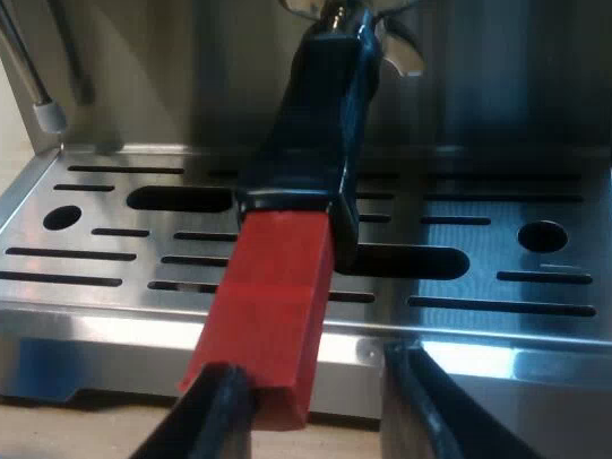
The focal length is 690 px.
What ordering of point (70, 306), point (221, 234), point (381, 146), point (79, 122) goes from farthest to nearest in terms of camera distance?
point (79, 122), point (381, 146), point (221, 234), point (70, 306)

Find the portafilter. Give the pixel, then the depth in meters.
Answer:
[321, 109], 0.187 meters

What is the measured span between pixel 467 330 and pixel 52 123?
0.753ft

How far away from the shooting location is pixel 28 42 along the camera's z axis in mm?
338

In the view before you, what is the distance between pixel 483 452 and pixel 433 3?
0.245m

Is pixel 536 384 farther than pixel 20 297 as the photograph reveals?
No

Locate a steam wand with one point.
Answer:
(15,41)

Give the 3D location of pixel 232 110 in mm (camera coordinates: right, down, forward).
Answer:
(-36, -59, 342)

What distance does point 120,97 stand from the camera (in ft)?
1.154

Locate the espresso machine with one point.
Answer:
(157,63)

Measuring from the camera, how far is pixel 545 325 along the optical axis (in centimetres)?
24.6

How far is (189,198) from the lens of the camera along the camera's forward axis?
33.9 cm

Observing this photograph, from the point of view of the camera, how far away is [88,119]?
36.6 centimetres

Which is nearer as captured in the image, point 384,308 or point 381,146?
point 384,308

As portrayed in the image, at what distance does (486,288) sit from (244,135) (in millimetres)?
150

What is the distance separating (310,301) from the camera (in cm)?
13.7

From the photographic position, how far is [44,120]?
349mm

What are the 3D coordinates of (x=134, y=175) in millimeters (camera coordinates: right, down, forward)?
(-88, -28, 356)

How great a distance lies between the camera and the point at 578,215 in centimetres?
28.6

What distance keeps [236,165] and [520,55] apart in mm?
142
